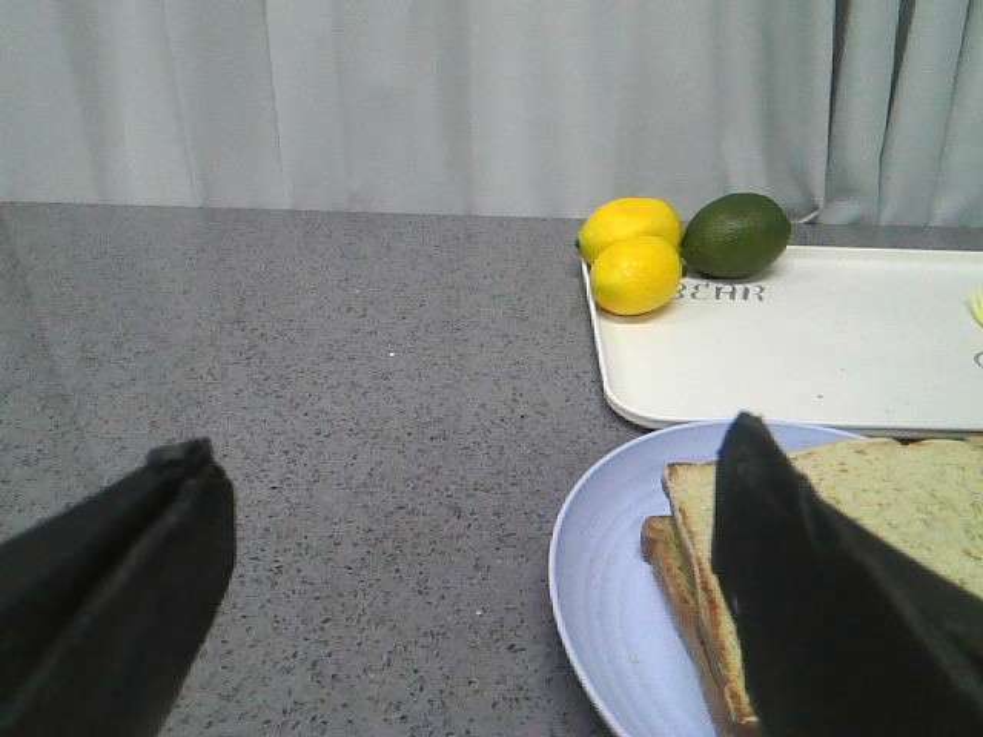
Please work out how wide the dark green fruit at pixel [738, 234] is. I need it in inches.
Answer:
3.2
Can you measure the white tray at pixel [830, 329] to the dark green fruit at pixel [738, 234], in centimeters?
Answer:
9.9
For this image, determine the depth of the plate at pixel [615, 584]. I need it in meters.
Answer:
0.331
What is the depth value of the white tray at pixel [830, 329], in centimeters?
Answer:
54.7
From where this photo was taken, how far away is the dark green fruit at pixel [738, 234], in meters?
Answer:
0.586
